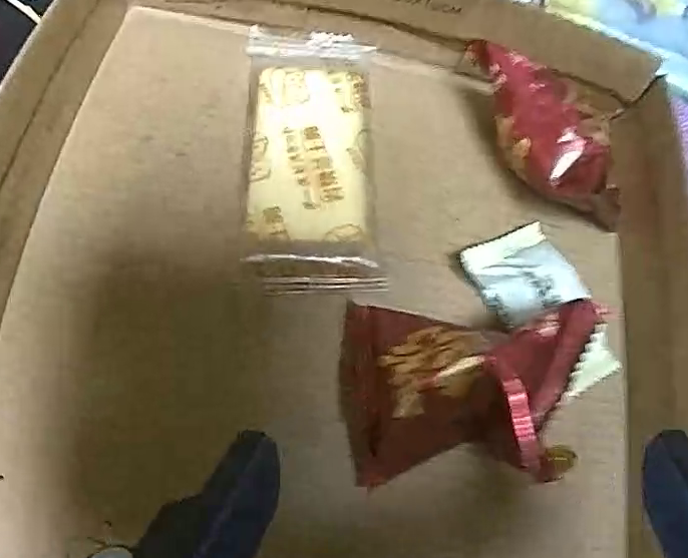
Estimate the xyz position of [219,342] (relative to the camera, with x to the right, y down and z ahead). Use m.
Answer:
(-0.035, 0.017, 0.166)

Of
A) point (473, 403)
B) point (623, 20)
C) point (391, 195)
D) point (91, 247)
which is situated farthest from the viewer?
point (623, 20)

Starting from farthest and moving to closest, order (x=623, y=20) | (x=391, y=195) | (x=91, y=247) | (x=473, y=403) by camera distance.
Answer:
(x=623, y=20), (x=391, y=195), (x=91, y=247), (x=473, y=403)

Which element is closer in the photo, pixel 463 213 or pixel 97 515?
pixel 97 515

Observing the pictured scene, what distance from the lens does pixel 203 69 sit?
200 mm

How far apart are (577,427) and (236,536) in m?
0.12

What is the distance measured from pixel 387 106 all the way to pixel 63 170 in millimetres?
110

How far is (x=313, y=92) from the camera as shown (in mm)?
192

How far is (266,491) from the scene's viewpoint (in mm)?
104

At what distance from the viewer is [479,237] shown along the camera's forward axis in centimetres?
19.3

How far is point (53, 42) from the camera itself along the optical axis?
16.2 centimetres

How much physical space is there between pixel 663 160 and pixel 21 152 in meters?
0.21

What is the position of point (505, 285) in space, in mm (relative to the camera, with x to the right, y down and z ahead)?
(47, 2, 174)

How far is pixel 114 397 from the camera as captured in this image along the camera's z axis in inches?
6.16

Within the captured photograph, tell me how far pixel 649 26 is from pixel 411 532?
248 mm

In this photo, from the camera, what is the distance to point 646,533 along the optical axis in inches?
6.22

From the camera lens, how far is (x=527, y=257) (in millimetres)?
179

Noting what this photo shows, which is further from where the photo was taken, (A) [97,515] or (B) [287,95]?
(B) [287,95]

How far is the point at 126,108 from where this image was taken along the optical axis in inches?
7.51

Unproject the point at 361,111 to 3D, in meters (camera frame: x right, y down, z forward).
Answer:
(0.005, -0.053, 0.192)

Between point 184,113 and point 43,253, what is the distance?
0.06 m

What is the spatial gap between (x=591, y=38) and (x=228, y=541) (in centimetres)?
19.3
